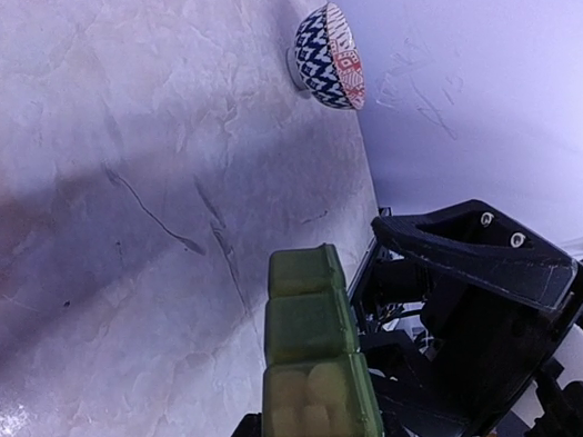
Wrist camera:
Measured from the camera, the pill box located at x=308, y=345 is 9.0 centimetres away.
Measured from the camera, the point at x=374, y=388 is 15.8 centimetres away.
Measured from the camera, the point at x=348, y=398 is 7.3 centimetres away.
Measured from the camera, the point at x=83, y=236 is 14.9 centimetres away.
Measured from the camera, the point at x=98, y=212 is 15.8 centimetres away.
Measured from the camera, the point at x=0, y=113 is 11.6 centimetres away.
